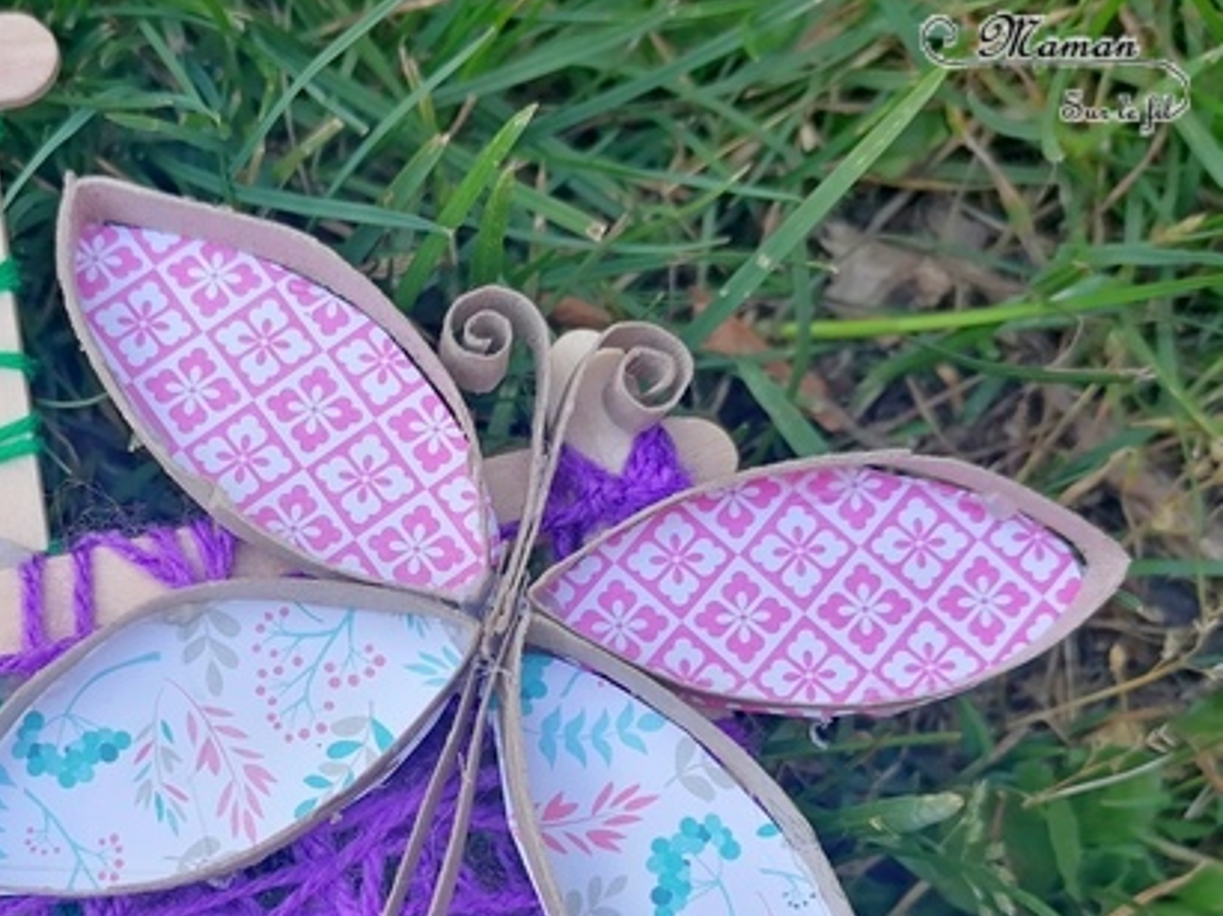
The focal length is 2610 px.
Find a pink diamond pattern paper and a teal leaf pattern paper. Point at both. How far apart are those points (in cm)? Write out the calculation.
Pink diamond pattern paper: pixel (822, 590), depth ≈ 28.3 cm
Teal leaf pattern paper: pixel (191, 742), depth ≈ 27.2 cm
Offset across the image ≈ 6.9 cm
Depth offset = 28.3 - 27.2 = 1.1 cm
Distance = sqrt(offset across the image^2 + depth offset^2) = sqrt(6.9^2 + 1.1^2) = 7.0 cm
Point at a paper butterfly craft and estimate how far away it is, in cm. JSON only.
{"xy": [471, 629], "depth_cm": 27.2}
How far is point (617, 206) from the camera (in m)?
0.321
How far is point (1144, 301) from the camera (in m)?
0.325
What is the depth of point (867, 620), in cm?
28.4
